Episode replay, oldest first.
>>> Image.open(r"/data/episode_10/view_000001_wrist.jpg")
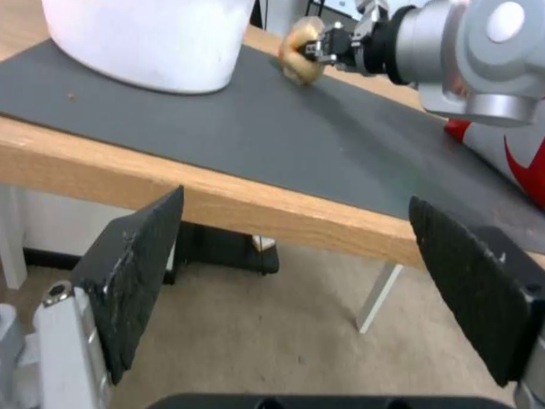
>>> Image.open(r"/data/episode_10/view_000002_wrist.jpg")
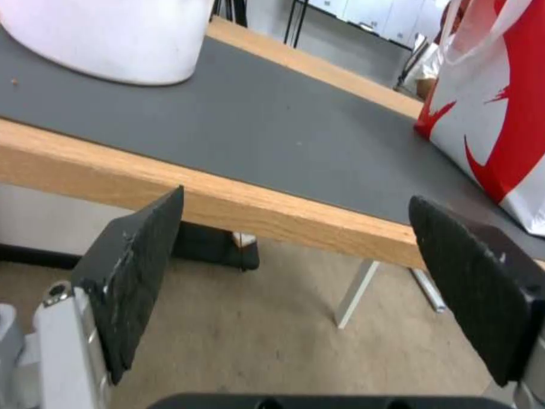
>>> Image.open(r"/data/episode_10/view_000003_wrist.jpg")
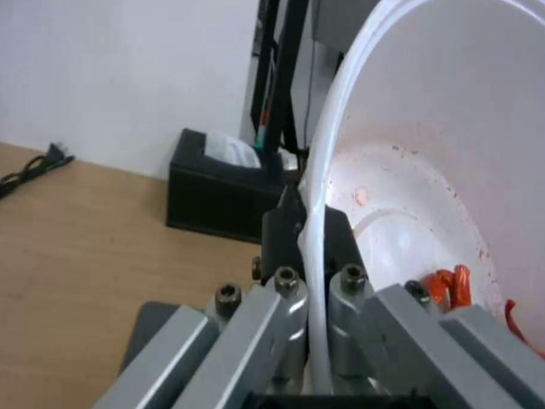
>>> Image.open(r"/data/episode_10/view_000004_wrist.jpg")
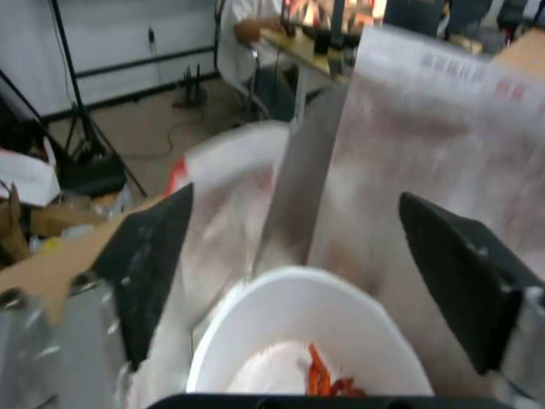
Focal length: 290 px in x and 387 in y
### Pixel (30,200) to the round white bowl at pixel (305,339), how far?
61.0 in

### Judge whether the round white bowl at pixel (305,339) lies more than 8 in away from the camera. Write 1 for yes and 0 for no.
1

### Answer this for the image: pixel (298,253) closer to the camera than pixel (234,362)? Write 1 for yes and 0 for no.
0

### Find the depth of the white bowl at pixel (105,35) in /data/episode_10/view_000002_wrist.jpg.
10.3 in

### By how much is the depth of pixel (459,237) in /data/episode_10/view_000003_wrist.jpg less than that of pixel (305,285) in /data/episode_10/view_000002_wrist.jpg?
45.4 in

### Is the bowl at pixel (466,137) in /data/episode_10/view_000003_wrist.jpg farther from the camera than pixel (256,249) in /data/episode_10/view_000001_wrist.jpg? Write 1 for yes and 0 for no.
0

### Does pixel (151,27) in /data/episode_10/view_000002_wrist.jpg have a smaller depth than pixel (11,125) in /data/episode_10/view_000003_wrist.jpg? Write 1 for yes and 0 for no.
1

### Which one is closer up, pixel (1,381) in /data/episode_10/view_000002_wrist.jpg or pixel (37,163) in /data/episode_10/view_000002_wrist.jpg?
pixel (1,381) in /data/episode_10/view_000002_wrist.jpg

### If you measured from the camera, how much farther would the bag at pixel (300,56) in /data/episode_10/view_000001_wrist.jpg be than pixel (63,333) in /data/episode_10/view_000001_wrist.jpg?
15.9 in

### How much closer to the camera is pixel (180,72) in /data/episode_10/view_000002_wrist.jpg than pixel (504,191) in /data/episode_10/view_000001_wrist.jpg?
4.1 in

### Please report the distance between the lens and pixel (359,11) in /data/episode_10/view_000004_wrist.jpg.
44.5 in

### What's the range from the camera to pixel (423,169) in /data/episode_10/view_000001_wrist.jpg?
15.6 in

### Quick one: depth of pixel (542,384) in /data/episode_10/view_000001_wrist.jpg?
2.8 in

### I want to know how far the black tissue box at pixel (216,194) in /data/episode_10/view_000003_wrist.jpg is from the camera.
19.8 in

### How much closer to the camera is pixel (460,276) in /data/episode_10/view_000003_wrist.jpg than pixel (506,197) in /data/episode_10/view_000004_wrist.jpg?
1.6 in

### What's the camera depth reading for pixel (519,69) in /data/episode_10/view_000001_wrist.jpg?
9.6 in

